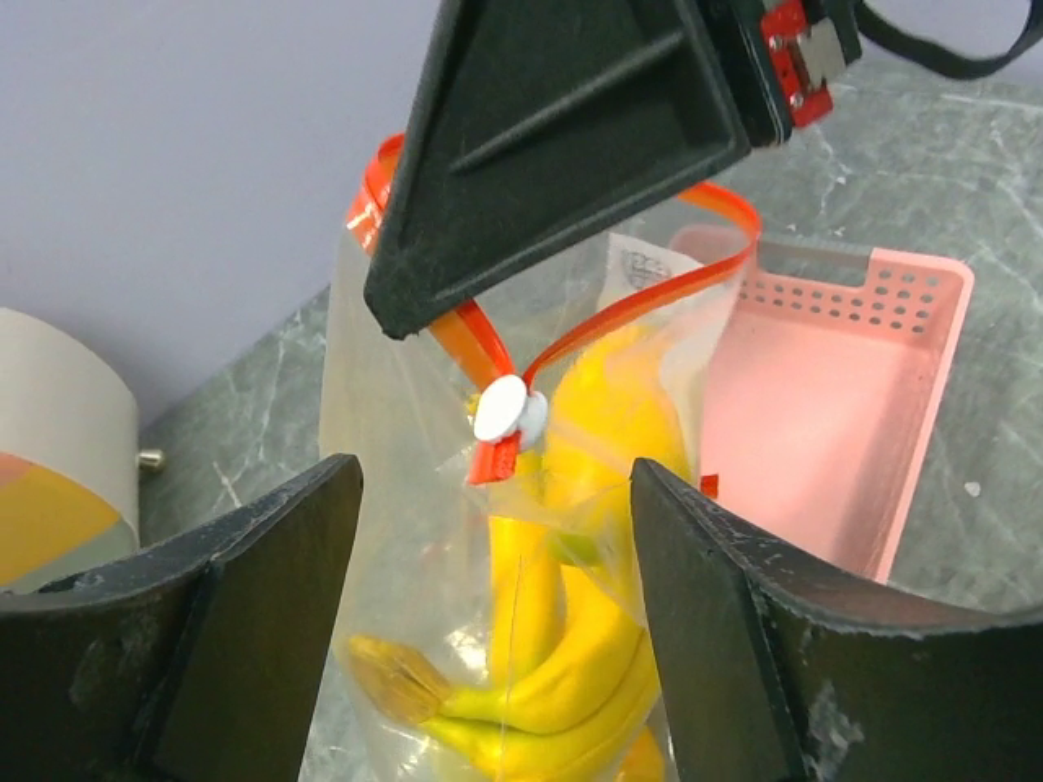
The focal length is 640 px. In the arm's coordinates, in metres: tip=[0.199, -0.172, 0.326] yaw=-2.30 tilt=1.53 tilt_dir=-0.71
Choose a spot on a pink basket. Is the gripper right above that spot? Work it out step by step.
Pink basket: pixel (827, 370)
Spot straight below the gripper: (525, 475)
Error right in the picture ≈ 0.155 m
Error up in the picture ≈ 0.245 m
Picture right, in the arm's axes = (cos(yaw), sin(yaw)) = (cos(-2.30), sin(-2.30)) = (-0.666, -0.746)
Picture up, in the arm's axes = (-sin(yaw), cos(yaw)) = (0.746, -0.666)
Move = error right × picture right + error up × picture up = 0.155 × (-0.666, -0.746) + 0.245 × (0.746, -0.666) = (0.080, -0.279) m
Target = tip + move = (0.199, -0.172) + (0.080, -0.279) = (0.279, -0.451) m
Distance to move = √(0.080² + (-0.279)²) = 0.290 m
Lined up (within 0.02 m)? 0.290 ≥ 0.02, so no
